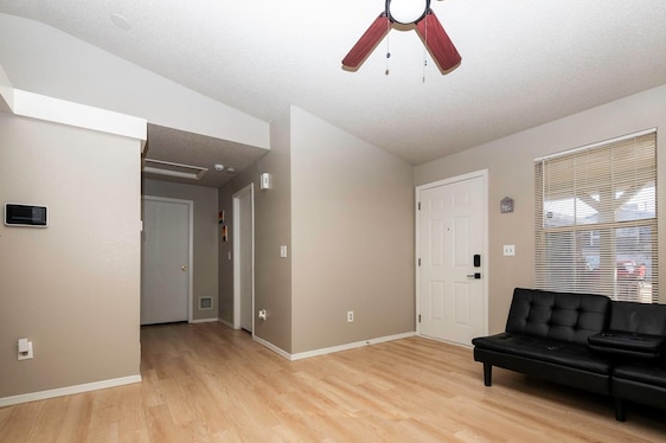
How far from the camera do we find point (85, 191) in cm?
305

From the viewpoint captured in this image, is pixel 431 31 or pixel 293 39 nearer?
pixel 431 31

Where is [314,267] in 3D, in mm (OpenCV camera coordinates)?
(-207, 516, 3994)

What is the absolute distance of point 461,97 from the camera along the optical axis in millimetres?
3313

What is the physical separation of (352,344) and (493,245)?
6.54ft

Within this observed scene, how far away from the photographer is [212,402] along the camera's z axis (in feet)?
8.88

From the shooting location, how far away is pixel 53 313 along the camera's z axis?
287 centimetres

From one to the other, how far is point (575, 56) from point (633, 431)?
2567 millimetres

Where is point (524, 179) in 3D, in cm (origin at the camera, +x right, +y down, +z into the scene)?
(203, -45, 377)

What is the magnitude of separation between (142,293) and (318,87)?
4.38 m

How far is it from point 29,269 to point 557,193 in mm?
4739

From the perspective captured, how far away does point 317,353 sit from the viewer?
155 inches

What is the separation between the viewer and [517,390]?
289 cm

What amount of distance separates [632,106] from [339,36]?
8.32 ft

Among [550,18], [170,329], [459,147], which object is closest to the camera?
[550,18]

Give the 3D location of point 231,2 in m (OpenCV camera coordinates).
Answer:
(-0.74, -1.59, 2.61)

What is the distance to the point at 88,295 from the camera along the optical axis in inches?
118

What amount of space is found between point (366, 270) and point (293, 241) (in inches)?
43.3

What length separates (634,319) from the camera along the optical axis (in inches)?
108

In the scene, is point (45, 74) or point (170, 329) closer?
point (45, 74)

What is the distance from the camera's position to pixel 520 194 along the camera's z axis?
3.79 meters

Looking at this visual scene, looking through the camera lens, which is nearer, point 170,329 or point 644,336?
point 644,336

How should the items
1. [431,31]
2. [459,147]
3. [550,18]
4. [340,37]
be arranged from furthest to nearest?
[459,147] > [340,37] > [550,18] > [431,31]
